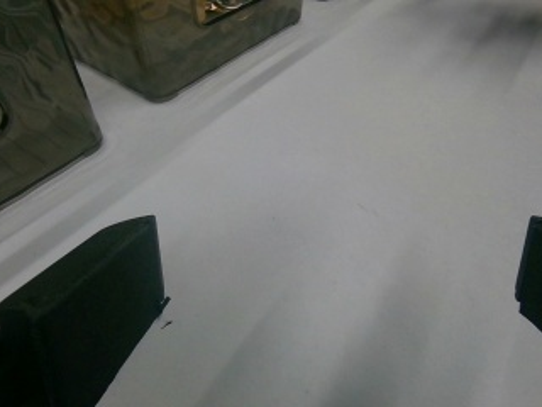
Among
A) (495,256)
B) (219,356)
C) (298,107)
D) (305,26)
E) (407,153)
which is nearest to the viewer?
(219,356)

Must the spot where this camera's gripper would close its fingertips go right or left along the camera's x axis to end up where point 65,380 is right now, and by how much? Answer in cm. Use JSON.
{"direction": "left", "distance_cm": 5.3}

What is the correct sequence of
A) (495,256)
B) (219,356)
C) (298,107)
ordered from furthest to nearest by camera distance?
(298,107)
(495,256)
(219,356)

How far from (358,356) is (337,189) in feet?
0.261

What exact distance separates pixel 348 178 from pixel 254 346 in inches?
3.68

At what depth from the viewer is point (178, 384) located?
0.123 m

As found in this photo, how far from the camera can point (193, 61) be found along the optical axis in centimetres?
21.7

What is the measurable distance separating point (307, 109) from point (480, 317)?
0.142 meters

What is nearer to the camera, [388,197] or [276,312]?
[276,312]

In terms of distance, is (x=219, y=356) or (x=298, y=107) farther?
(x=298, y=107)

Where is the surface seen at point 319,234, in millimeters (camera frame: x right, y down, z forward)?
(22, 14, 161)

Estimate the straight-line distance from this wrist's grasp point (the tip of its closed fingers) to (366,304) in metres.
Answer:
0.046

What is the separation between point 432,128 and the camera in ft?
0.693

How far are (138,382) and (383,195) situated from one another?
128mm

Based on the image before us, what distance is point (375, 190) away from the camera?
179 millimetres

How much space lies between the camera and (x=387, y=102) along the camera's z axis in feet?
0.739

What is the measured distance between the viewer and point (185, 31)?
20.0 centimetres

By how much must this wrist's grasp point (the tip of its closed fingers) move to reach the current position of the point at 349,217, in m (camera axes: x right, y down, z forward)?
(0.016, -0.001, 0.056)

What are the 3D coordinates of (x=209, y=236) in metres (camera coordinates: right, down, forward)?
(-0.026, 0.014, 0.159)

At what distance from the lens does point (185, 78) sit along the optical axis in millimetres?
218

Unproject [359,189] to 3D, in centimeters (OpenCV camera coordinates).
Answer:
(4.4, -0.7, 17.9)

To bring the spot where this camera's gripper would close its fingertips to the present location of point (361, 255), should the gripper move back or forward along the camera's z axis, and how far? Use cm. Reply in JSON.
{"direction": "forward", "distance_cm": 4.3}

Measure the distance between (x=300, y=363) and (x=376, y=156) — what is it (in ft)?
0.377

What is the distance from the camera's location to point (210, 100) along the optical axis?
21.8cm

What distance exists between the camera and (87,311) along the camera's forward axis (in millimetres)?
66

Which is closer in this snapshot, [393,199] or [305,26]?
[393,199]

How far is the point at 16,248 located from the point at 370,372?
0.143 meters
